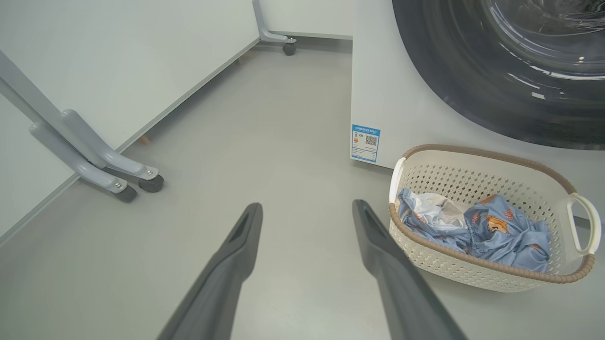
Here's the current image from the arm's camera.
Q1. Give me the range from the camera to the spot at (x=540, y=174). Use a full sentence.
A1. As far as I can tell, the spot at (x=540, y=174) is 15.7 inches from the camera.

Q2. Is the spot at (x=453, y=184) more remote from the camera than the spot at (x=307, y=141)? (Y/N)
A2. N

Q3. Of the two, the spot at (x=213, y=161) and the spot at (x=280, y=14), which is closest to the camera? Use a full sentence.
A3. Of the spot at (x=213, y=161) and the spot at (x=280, y=14), the one in front from the camera's view is the spot at (x=213, y=161).

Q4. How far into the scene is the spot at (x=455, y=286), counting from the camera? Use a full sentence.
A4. Measured from the camera, the spot at (x=455, y=286) is 16.8 inches away.

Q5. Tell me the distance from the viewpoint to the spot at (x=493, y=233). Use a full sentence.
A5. The distance from the camera to the spot at (x=493, y=233) is 15.5 inches.

